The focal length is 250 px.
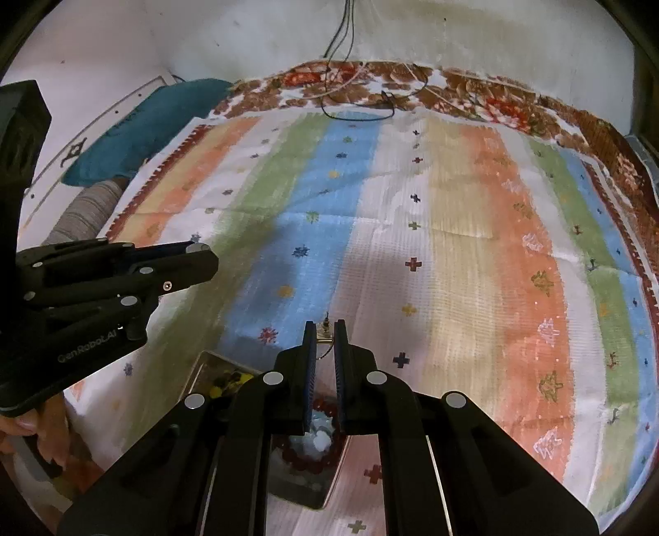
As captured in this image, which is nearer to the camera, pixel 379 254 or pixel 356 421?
pixel 356 421

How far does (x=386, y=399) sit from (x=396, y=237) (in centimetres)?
26.7

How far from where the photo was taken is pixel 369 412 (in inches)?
2.70

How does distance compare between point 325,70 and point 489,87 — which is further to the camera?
point 325,70

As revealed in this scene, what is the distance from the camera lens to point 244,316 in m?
0.280

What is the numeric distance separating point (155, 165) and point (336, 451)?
2.599 ft

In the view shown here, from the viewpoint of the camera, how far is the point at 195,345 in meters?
0.259

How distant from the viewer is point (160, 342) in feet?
0.862

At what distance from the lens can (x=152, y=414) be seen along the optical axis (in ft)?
0.679

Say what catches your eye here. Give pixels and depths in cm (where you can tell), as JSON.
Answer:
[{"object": "tray", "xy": [197, 370], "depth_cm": 18.7}, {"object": "dark red bead bracelet", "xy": [303, 461]}, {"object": "small gold earring", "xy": [325, 329], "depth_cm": 25.6}, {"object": "teal pillow", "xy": [140, 123], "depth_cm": 55.5}]

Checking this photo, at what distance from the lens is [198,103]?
675 millimetres

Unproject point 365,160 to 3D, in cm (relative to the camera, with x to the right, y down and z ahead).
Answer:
(6.6, -19.7, 42.3)

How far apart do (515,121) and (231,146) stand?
77.6 cm

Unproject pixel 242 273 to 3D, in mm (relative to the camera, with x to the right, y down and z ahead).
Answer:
(-112, 5, 317)

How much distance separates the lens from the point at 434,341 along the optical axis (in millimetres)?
233

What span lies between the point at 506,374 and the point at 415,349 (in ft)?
0.354

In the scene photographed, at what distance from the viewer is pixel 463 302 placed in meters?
0.253

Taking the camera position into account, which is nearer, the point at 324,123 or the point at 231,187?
the point at 231,187
